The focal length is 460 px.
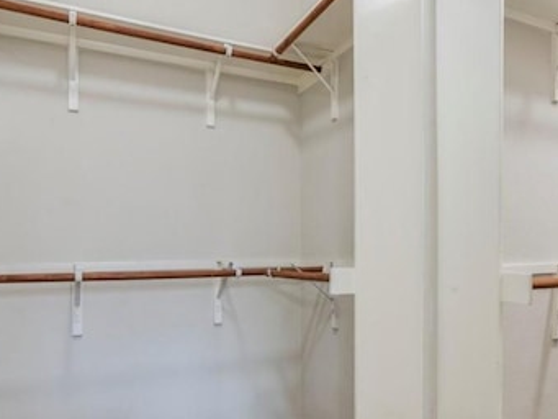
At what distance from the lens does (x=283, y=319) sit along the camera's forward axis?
2475 mm

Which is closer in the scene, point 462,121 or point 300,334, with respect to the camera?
point 462,121

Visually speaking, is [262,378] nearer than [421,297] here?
No

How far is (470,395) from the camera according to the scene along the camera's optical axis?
1429 millimetres

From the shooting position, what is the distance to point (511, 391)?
1.73 metres

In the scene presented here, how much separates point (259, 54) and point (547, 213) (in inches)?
57.4

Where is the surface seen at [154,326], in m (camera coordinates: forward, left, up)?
(2.22, 0.58, -0.57)

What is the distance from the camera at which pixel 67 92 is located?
2142mm

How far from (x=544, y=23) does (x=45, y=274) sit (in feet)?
7.57

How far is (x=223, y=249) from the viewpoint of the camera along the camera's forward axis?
2.37 m

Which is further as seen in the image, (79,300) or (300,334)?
(300,334)

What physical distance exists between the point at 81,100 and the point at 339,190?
4.00 ft

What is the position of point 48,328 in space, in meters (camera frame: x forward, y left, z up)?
(2.05, 0.99, -0.52)

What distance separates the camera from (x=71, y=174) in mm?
2129

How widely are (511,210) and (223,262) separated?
136 centimetres

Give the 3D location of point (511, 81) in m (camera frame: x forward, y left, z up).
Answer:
(1.84, -0.94, 0.51)

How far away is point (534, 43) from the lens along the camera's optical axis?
1.91m

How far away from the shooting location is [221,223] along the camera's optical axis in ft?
7.80

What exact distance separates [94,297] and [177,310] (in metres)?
0.38

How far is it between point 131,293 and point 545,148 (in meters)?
1.95

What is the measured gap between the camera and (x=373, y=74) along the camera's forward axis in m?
1.59

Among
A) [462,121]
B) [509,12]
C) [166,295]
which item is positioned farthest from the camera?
[166,295]

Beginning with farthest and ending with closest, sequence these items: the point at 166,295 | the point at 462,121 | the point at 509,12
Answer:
the point at 166,295, the point at 509,12, the point at 462,121
